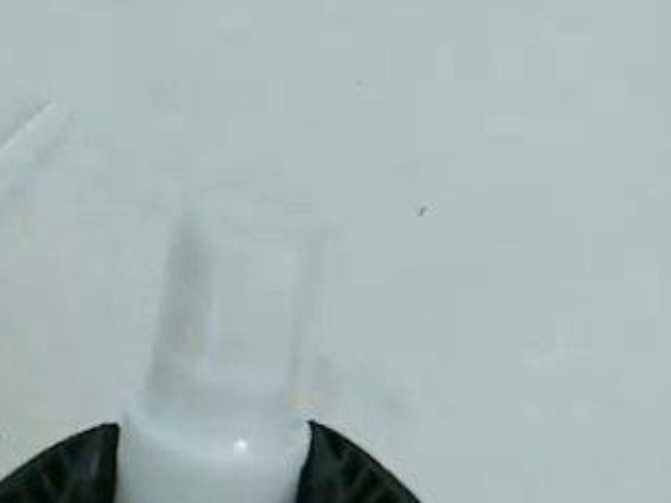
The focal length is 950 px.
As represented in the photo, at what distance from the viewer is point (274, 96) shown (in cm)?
29.3

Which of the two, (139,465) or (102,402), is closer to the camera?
(139,465)

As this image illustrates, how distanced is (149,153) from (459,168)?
0.305 ft

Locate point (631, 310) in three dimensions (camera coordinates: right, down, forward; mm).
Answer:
(87, 18, 294)

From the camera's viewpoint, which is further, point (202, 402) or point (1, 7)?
point (1, 7)

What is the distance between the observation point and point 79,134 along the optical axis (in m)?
0.286

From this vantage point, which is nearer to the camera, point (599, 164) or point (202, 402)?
point (202, 402)

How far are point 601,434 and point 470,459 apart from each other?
0.039 m

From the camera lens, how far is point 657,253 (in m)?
0.297

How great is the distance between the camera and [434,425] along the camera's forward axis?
0.937 ft

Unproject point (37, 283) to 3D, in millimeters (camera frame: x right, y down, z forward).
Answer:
(-89, 9, 279)

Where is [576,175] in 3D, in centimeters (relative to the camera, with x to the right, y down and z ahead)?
(7.1, -2.2, 29.8)

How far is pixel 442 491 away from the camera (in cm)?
28.4

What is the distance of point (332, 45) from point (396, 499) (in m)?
0.201

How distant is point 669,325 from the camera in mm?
295

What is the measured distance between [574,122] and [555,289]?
0.165 feet

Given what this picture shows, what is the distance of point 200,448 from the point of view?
0.123 m

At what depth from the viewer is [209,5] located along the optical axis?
0.294 metres

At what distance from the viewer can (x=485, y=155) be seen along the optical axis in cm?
29.7
